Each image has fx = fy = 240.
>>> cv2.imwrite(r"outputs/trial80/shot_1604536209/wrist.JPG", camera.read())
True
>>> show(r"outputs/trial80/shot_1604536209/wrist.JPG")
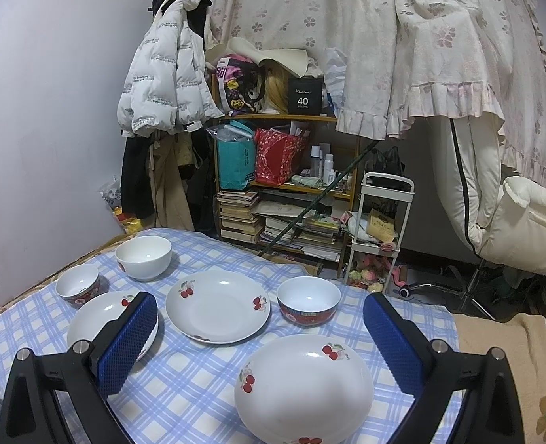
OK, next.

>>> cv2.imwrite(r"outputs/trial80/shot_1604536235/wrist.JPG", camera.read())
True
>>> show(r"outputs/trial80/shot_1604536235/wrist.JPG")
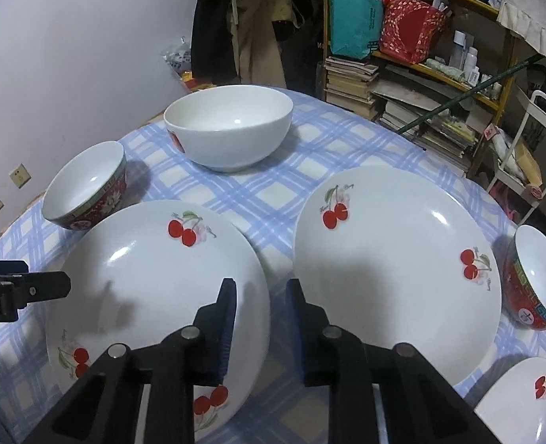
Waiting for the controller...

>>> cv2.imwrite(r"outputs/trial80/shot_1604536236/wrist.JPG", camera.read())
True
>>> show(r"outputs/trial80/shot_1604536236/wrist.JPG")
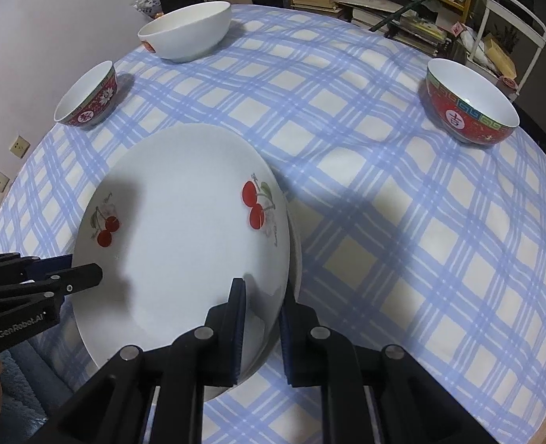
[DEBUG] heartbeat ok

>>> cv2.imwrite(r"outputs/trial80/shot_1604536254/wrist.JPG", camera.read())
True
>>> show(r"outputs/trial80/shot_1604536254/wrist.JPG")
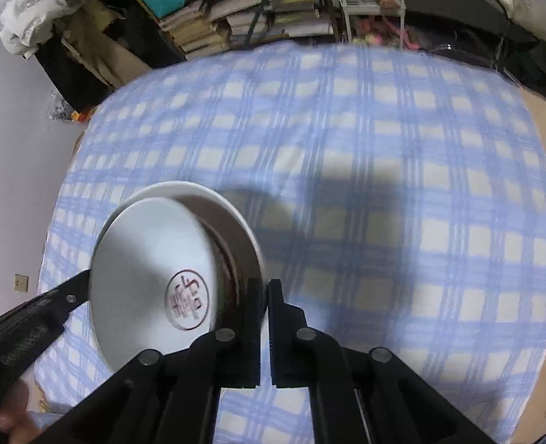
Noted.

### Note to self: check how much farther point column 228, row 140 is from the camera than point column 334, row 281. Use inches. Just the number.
2.7

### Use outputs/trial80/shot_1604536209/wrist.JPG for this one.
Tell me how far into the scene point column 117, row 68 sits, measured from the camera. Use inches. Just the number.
39.1

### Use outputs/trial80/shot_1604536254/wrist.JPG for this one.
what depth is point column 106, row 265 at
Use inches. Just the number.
5.5

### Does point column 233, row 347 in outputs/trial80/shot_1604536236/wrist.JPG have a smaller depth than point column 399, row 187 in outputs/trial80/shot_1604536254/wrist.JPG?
Yes.

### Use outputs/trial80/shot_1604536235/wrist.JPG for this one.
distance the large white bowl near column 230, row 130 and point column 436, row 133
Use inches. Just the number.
34.7

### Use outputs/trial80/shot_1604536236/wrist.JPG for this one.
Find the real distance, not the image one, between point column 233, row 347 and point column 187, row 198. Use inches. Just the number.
4.8

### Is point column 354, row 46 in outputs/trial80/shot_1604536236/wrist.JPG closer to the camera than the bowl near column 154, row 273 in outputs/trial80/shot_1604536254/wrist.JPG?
No.

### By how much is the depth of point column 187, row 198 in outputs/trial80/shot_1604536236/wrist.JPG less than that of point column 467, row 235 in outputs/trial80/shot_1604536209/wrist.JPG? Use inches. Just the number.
15.3

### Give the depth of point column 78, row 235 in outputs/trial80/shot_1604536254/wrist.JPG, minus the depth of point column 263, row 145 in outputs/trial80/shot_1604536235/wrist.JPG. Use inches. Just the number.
4.0

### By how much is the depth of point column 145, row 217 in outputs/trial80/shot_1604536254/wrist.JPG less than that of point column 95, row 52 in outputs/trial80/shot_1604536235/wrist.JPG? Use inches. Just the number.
18.6

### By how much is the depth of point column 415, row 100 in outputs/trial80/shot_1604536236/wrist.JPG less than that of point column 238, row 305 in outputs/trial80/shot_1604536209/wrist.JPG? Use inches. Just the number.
9.3

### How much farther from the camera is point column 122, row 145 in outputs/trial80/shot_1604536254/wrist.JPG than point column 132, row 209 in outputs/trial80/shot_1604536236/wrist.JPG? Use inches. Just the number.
6.5

